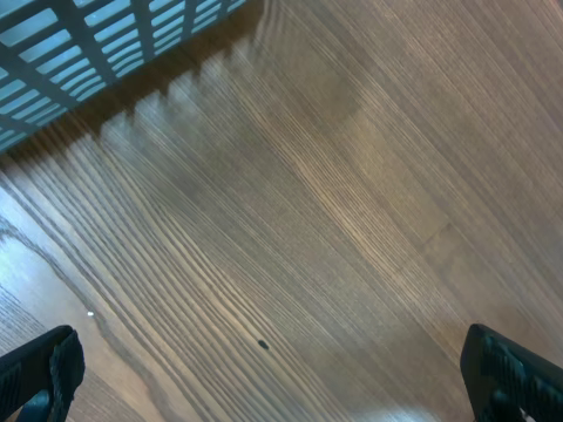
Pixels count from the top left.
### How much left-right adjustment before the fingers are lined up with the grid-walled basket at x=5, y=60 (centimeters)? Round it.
left 13 centimeters

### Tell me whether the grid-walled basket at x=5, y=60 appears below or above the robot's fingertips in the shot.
above

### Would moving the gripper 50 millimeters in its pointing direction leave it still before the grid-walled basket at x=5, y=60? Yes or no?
yes

